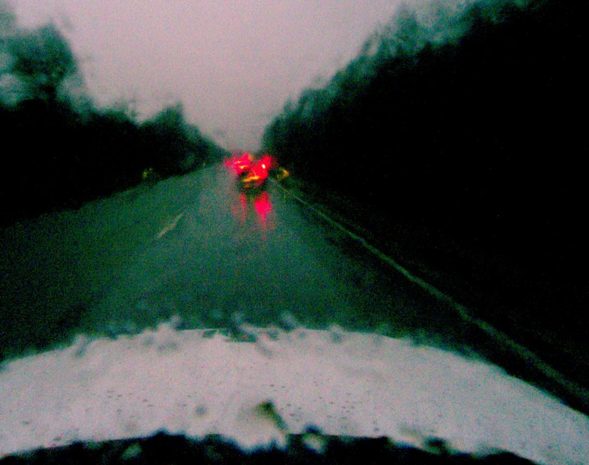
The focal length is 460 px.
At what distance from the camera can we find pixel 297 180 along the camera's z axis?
30857mm

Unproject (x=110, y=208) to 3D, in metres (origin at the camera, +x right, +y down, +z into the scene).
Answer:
(-5.80, -0.71, 13.99)

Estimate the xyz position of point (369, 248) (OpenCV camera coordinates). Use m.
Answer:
(1.23, 0.23, 8.25)

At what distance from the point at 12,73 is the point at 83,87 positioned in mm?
14532

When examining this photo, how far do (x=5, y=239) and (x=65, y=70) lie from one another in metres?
27.3

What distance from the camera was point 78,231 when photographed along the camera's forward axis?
9.61 meters

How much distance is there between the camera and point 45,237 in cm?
877

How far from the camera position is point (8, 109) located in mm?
20946

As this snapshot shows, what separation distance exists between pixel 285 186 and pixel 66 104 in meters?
16.1

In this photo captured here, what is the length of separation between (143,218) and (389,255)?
7024mm

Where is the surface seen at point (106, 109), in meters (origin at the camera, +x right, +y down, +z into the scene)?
(-16.56, -10.52, 37.78)

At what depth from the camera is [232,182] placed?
923 inches

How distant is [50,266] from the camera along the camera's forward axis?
256 inches

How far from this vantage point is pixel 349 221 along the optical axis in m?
11.6

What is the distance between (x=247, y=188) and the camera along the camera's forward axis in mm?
23710

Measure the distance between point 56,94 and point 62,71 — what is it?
168 centimetres

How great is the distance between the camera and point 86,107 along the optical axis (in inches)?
1176
